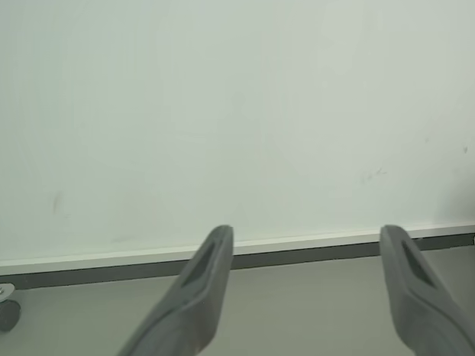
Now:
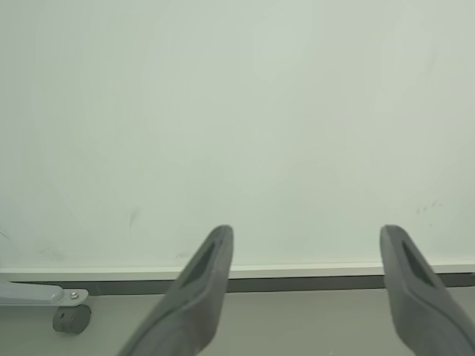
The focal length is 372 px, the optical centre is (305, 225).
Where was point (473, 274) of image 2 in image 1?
[419, 239]
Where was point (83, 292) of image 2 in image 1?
[9, 287]
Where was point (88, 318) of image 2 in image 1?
[17, 313]
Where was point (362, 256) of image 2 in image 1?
[311, 228]
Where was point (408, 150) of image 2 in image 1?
[348, 117]
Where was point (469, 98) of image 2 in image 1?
[406, 60]
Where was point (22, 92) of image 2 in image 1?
out of view
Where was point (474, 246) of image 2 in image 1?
[419, 211]
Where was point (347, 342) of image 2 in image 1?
[298, 315]
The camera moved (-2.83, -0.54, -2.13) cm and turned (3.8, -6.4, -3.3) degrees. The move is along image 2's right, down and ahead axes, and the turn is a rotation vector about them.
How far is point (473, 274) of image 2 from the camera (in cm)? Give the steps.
In image 1: (419, 239)
Lens distortion: small
Corrected for the turn = (419, 239) rotated by (-3.8, 6.4, 3.3) degrees = (465, 273)
Shift in x = 465 - 473 = -8 px, too small to triangulate
Estimated depth ~ 83.7 cm
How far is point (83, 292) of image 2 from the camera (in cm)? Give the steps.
In image 1: (9, 287)
Lens distortion: too large to triangulate
Estimated depth ~ 69.5 cm
